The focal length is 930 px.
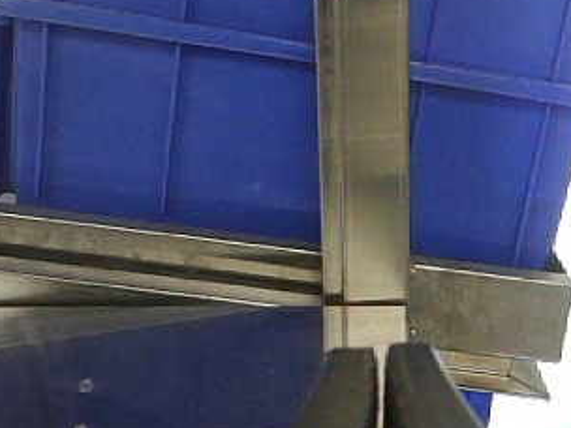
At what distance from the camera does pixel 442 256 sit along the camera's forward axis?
0.780 meters

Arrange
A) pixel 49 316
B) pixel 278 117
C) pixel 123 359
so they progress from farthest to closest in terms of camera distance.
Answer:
pixel 278 117 → pixel 49 316 → pixel 123 359

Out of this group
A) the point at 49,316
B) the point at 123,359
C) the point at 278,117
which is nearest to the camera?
the point at 123,359

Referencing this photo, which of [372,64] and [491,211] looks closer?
[372,64]

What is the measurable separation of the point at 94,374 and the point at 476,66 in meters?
0.372

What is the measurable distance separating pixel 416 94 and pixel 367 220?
12.8 centimetres

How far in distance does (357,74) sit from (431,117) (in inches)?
5.00

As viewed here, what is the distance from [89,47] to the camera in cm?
74.3

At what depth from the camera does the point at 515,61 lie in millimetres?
728

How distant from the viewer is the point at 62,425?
21.10 inches

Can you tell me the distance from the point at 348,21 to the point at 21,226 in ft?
0.992

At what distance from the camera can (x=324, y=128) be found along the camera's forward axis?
25.84 inches

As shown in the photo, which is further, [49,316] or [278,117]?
[278,117]

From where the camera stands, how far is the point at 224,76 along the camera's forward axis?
29.06 inches

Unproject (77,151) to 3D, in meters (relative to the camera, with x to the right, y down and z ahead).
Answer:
(-0.167, -0.051, 0.773)

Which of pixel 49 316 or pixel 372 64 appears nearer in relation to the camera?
pixel 372 64

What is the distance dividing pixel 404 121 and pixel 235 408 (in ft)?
0.762

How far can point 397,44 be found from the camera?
628 millimetres

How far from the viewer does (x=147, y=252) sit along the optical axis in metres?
0.737

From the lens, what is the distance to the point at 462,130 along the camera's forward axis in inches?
29.41

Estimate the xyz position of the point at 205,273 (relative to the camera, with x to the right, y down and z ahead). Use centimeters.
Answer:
(-6.2, 4.6, 73.8)

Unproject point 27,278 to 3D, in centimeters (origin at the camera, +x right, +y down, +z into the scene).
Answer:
(-18.6, 4.7, 70.1)
